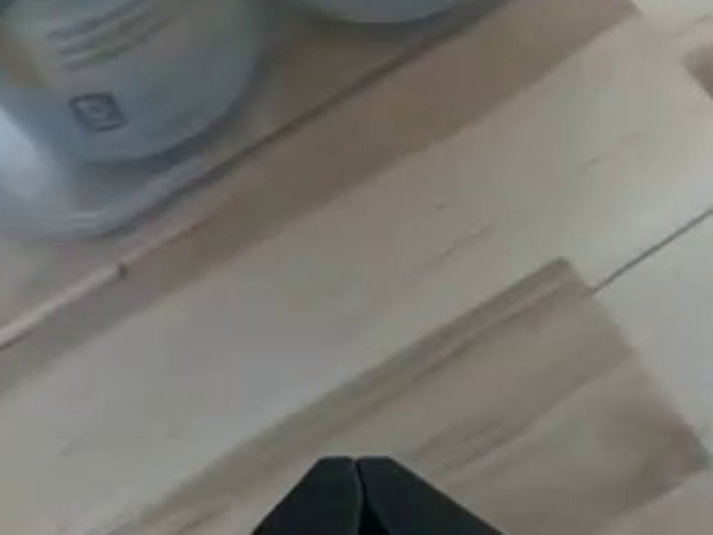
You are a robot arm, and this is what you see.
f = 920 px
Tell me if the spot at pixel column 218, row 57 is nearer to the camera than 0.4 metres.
yes
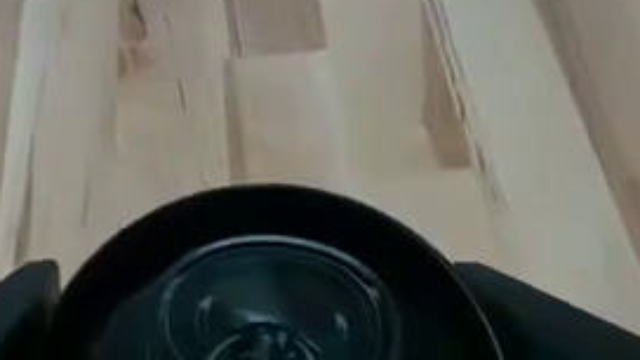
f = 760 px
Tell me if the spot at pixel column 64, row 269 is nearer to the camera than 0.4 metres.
yes
